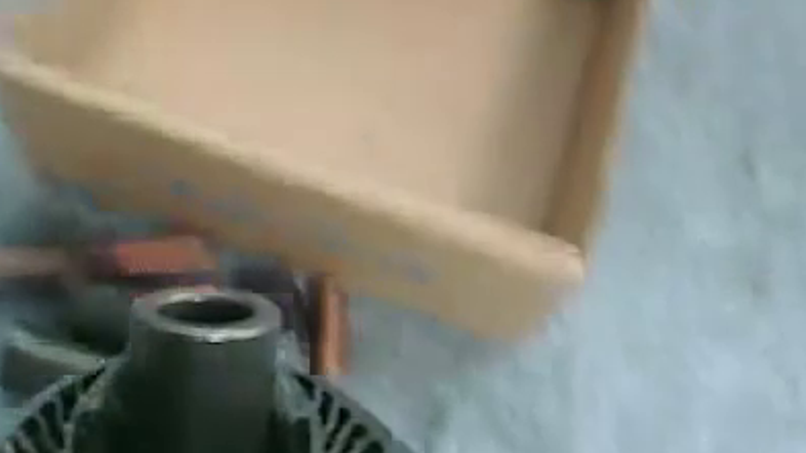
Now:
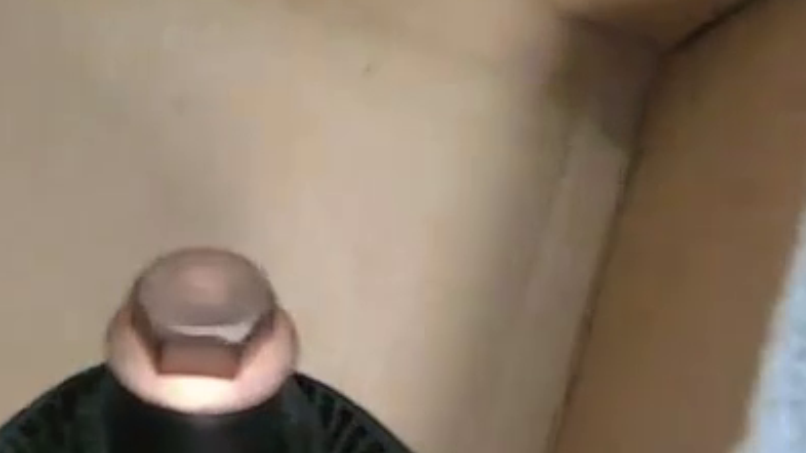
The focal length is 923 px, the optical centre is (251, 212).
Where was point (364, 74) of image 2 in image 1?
out of view
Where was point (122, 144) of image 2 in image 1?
out of view
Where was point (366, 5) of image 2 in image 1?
out of view
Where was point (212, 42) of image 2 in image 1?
out of view
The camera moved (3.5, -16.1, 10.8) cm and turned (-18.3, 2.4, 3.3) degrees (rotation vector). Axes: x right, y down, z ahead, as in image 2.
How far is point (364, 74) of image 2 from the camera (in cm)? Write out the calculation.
In image 1: out of view, so can't triangulate
Depth ≈ 16.1 cm
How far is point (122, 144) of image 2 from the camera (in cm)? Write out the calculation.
In image 1: out of view, so can't triangulate
Depth ≈ 15.7 cm
